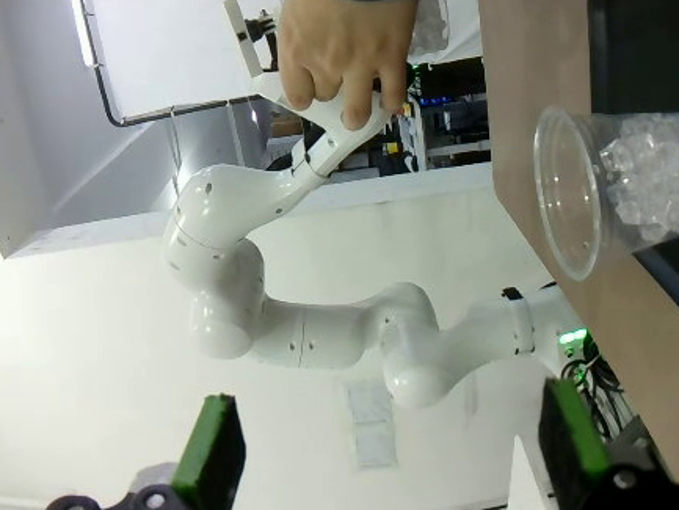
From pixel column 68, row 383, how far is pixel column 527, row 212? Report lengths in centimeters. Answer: 230.9 centimeters
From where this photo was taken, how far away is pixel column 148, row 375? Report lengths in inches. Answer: 92.4 inches
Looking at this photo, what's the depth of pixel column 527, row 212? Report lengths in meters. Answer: 0.823 meters
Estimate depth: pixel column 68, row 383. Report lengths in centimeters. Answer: 237.4 centimeters
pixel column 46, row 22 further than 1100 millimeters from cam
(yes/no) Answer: yes
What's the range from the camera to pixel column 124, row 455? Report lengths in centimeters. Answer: 257.9 centimeters
